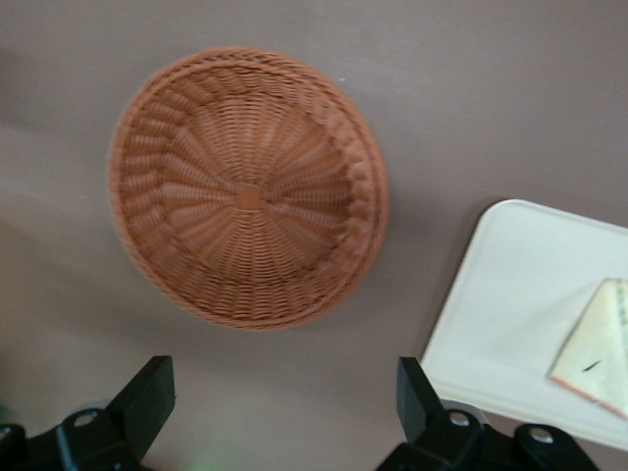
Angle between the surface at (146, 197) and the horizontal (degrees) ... 57°
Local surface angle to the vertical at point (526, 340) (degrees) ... 90°
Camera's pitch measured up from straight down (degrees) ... 18°
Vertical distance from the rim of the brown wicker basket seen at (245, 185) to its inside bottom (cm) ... 4.8cm
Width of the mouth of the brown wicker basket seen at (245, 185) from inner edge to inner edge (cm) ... 27.3cm
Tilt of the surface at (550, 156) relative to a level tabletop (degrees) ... 0°
